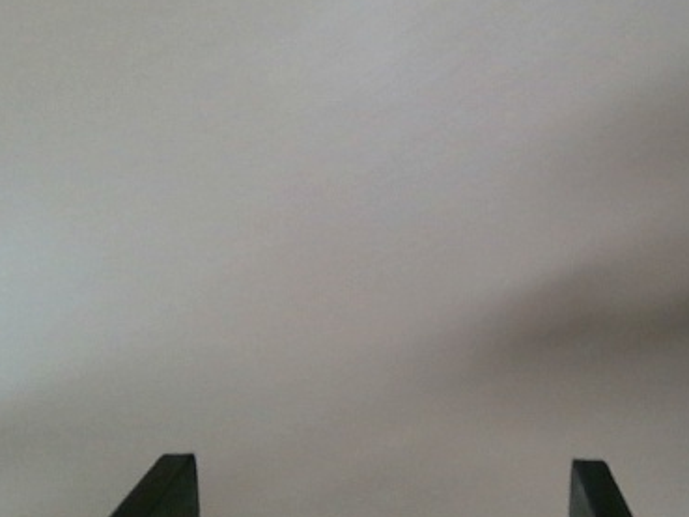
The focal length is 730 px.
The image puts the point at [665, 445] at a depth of 247 mm.
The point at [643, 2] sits 208 mm from the camera.
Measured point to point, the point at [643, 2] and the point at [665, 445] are 152 mm apart.
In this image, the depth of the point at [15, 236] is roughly 333 mm.
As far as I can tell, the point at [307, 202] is 274 mm from the camera.
